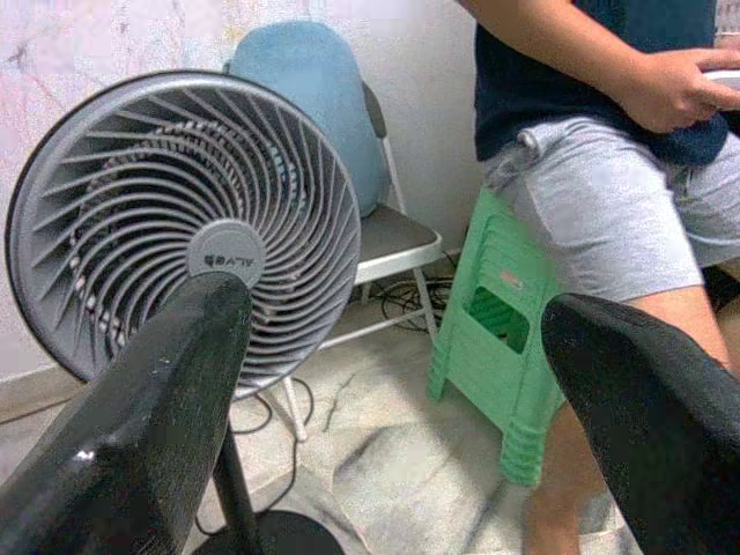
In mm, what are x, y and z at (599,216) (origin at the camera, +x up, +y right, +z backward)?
(76, 282, -588)

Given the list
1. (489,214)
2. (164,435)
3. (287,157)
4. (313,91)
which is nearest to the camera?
(164,435)

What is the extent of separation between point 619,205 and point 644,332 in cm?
58.4

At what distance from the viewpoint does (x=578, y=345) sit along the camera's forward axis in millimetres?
89

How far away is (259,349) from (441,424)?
743mm

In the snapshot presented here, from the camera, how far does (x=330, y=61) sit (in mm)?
1046

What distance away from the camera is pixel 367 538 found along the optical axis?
2.787 ft

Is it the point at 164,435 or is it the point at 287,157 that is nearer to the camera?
the point at 164,435

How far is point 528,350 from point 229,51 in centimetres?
88.3

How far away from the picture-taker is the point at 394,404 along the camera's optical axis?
1.112 metres

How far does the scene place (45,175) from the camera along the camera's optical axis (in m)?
0.298

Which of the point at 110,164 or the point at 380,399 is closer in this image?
the point at 110,164

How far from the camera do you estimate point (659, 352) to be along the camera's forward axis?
0.069 metres

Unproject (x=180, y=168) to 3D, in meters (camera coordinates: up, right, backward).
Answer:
(0.081, -0.143, -0.350)

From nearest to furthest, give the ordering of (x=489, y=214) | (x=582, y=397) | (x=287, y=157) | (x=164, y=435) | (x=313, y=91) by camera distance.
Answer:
1. (x=164, y=435)
2. (x=582, y=397)
3. (x=287, y=157)
4. (x=489, y=214)
5. (x=313, y=91)

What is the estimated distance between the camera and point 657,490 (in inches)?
2.73

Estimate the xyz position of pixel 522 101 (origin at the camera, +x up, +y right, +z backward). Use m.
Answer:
(0.253, 0.213, -0.677)

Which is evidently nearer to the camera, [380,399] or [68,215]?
[68,215]

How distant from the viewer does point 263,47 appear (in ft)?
3.289

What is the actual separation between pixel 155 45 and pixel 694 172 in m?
1.011

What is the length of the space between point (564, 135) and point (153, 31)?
825 millimetres

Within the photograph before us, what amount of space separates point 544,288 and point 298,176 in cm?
54.8

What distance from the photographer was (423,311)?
1.205 metres
